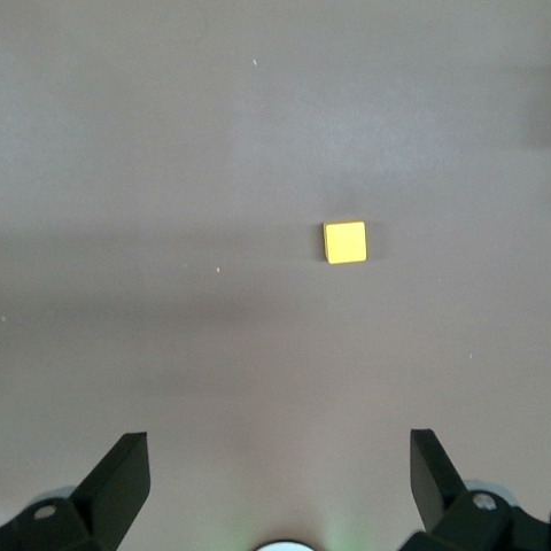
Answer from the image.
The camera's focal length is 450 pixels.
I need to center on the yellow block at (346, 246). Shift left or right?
right
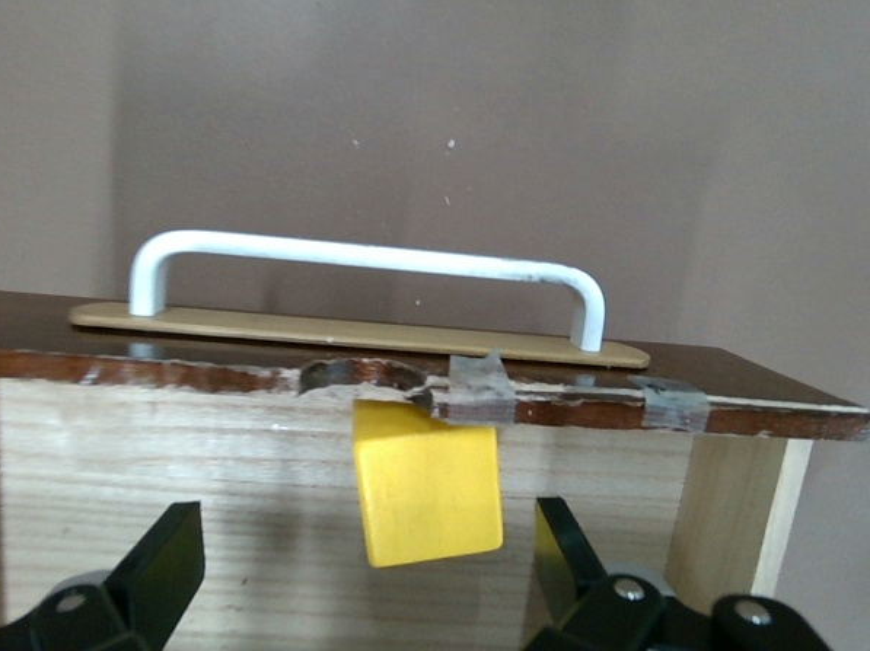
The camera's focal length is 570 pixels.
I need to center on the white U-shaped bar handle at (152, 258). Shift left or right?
left
